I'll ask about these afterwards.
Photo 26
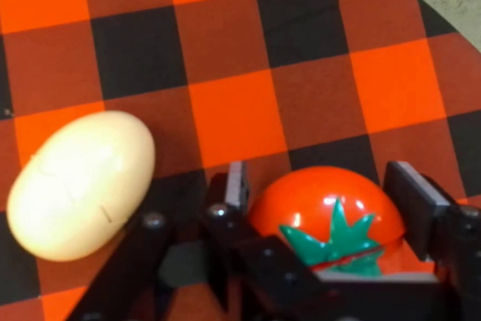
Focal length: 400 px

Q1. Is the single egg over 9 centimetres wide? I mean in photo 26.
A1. No.

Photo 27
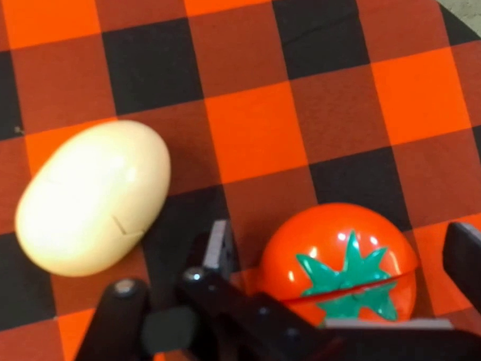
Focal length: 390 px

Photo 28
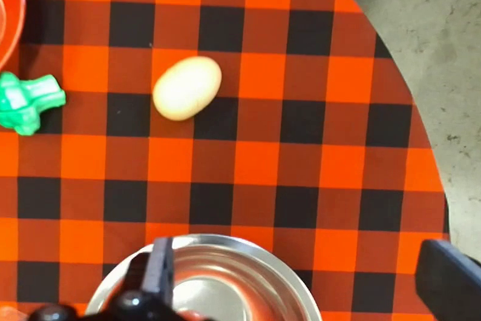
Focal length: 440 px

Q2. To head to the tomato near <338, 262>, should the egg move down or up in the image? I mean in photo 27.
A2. Down.

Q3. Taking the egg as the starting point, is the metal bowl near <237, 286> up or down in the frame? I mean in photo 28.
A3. Down.

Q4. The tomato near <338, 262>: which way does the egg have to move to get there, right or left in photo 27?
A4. Right.

